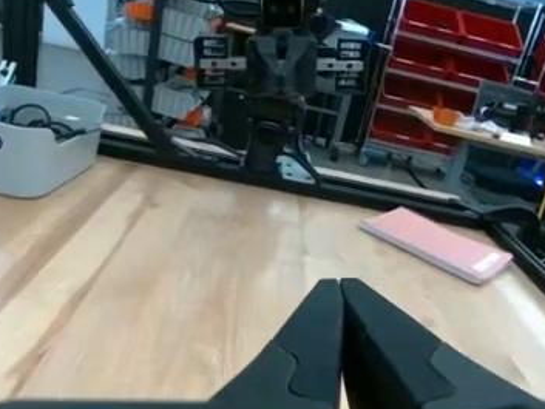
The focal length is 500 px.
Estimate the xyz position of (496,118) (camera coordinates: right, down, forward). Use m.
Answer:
(1.232, -0.475, 2.708)

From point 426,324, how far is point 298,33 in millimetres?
322

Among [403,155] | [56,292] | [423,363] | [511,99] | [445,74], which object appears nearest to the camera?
[423,363]

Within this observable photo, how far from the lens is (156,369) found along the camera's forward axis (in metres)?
0.34

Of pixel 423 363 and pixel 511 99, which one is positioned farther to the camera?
pixel 511 99

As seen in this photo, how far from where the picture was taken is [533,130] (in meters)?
2.70

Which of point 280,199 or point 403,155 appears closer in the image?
point 280,199

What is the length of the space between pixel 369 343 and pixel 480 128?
9.019 ft

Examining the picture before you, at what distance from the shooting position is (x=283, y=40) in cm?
50.9

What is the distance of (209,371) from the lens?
34.9cm

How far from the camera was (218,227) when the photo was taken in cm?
58.2

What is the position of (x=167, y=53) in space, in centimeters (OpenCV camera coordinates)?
(-55.4, -80.2, 267.4)

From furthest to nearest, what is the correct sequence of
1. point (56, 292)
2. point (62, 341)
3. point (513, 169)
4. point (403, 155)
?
point (403, 155), point (513, 169), point (56, 292), point (62, 341)

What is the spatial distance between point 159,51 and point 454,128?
1.58m

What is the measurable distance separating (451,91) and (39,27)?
425.6cm

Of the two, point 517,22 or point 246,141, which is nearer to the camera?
point 246,141

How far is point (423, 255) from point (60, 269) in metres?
0.41

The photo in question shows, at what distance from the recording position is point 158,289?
0.43m

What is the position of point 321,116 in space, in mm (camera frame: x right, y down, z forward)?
(466, -821, 4674)

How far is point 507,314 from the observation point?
0.52 metres

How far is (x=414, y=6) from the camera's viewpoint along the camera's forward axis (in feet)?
14.03

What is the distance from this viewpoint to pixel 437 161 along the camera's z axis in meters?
4.75

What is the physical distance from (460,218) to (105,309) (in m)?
0.57
